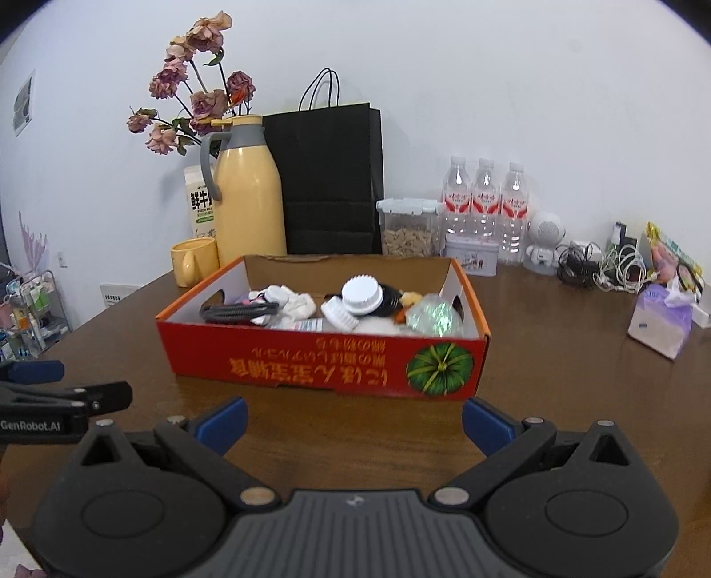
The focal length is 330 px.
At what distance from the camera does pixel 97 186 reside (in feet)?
3.004

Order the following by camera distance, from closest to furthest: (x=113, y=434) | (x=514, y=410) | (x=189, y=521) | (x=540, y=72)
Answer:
(x=189, y=521) → (x=113, y=434) → (x=514, y=410) → (x=540, y=72)

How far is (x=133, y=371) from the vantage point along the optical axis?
0.342 m

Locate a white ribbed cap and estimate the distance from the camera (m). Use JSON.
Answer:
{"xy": [361, 295], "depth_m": 0.326}

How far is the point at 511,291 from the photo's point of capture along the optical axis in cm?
54.0

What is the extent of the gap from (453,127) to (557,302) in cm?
42.4

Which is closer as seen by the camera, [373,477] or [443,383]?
[373,477]

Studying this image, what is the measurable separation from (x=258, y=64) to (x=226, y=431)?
881mm

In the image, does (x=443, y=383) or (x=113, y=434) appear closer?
(x=113, y=434)

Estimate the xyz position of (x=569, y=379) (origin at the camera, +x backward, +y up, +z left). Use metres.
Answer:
(-0.314, -0.067, -0.240)

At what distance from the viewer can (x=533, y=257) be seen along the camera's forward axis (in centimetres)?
64.8

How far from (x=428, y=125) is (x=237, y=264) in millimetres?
500

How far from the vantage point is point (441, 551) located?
0.137 ft

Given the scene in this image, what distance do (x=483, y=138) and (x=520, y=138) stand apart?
0.085 m

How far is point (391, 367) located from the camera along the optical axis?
286mm

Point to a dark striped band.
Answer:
(238,311)

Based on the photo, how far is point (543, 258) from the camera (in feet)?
2.081

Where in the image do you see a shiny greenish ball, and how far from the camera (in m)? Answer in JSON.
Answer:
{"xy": [433, 318], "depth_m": 0.311}

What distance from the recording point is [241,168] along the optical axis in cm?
52.3

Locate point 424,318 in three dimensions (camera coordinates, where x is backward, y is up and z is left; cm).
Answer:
(-31.5, 0.3, -6.5)
